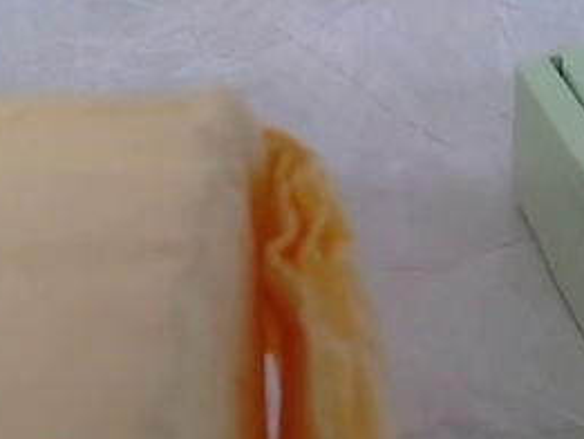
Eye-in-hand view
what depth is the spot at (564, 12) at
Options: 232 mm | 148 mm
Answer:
232 mm
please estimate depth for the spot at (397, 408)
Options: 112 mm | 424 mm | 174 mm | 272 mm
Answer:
174 mm
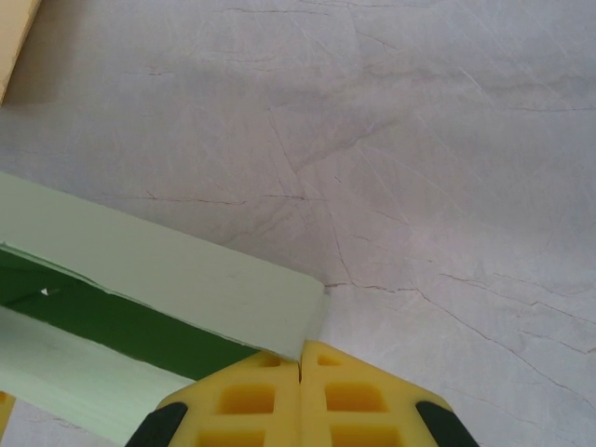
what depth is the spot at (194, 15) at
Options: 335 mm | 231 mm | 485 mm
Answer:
231 mm
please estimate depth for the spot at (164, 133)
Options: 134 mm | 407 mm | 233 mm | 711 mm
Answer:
233 mm
